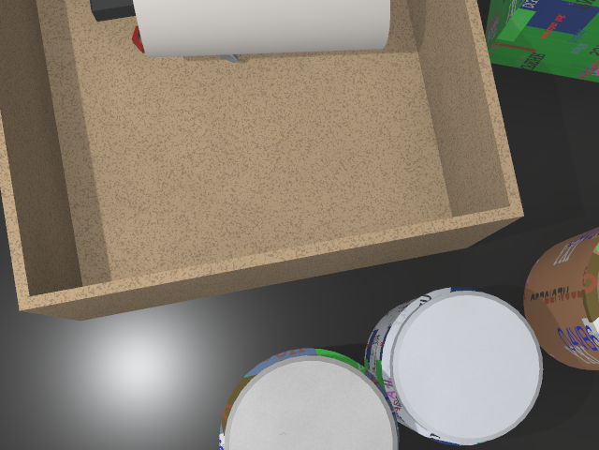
Input: the point at 368,271 vs the jar near 457,365, which is further away
Output: the point at 368,271
Input: How much distance lies between the point at 36,319 and the jar near 457,365, point to point (centimeters)?
Output: 22.2 cm
Input: Depth estimate for the point at 397,224, please. Use centimeters.
Output: 51.1 cm
Input: Report the depth value at the point at 117,194. Use centimeters.
Output: 51.0 cm
Input: The point at 244,66 — depth (centimeters)?
Output: 52.0 cm
Input: How far would I have to move to get from the point at 368,271 to the point at 131,14 in a straight line (centimeters)?
Output: 18.0 cm
Input: distance from camera to the point at 36,319 (centimeters)?
Output: 50.4 cm
Input: Where along the depth axis is the point at 161,189, counting from the camera (centimeters)?
Output: 51.1 cm
